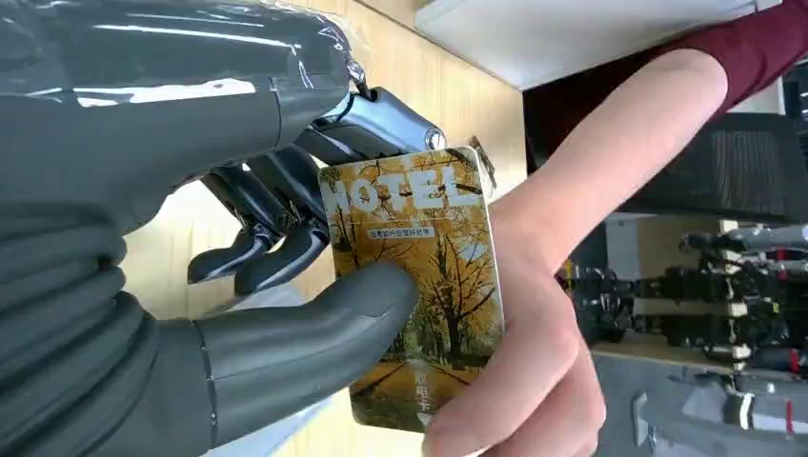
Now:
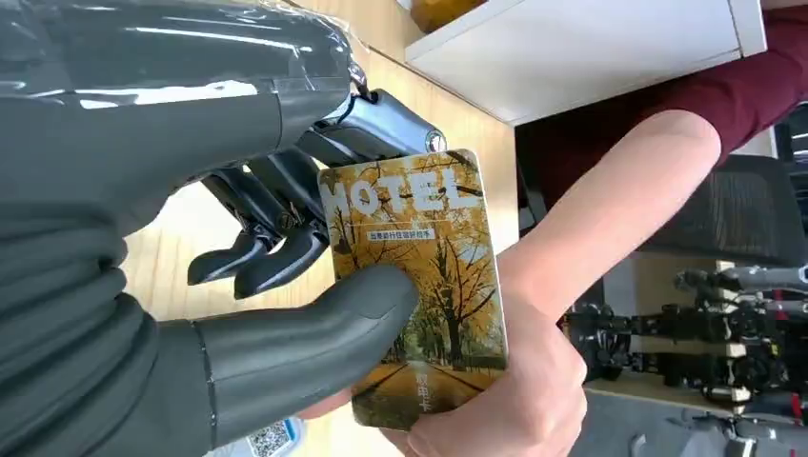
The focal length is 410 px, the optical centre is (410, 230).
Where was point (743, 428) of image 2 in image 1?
[743, 384]
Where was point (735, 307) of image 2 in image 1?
[737, 268]
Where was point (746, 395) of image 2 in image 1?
[746, 352]
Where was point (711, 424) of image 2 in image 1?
[711, 380]
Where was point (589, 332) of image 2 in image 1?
[592, 296]
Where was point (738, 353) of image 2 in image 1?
[740, 312]
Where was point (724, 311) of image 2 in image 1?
[727, 272]
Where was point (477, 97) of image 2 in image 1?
[486, 62]
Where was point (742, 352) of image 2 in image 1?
[744, 311]
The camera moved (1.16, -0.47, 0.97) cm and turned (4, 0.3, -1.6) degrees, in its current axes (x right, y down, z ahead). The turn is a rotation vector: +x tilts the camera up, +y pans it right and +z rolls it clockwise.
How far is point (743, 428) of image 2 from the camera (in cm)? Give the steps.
Match in image 1: (743, 384)
Lens distortion: small
Without the rotation = (743, 384) rotated by (-4, -0.3, 1.6) degrees = (744, 426)
Disparity in y = 426 - 428 = -2 px, too small to triangulate
Depth by eye ≈ 141.3 cm
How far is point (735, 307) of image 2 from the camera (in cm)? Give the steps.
Match in image 1: (737, 268)
Lens distortion: small
Without the rotation = (737, 268) rotated by (-4, -0.3, 1.6) degrees = (735, 306)
Disparity in y = 306 - 307 = -1 px, too small to triangulate
Depth by eye ≈ 140.9 cm
